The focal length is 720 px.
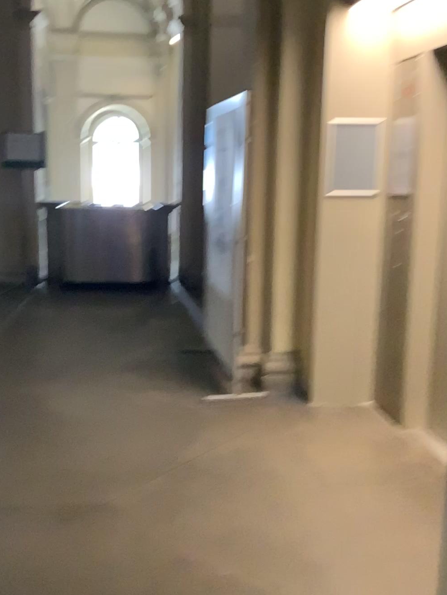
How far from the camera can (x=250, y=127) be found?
4.85 metres

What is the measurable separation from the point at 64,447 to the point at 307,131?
2.50 meters

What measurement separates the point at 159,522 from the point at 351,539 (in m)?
0.79

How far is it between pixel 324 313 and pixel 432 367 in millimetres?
772

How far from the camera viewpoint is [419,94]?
3.96m

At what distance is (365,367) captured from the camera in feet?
15.2

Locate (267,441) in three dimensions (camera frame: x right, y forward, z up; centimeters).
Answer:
(24, 396, -79)

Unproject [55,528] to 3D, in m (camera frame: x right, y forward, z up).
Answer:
(-0.69, 2.93, -0.95)

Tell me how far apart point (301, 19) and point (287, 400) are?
245 cm

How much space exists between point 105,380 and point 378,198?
2.18 meters

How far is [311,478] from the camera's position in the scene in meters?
3.49

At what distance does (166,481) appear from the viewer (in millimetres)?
3406

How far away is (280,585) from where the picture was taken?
8.49 ft

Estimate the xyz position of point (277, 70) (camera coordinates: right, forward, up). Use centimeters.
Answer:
(35, 470, 149)

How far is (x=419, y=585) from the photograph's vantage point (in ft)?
8.55

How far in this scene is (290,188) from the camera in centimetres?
486

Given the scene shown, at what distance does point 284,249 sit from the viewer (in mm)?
4926
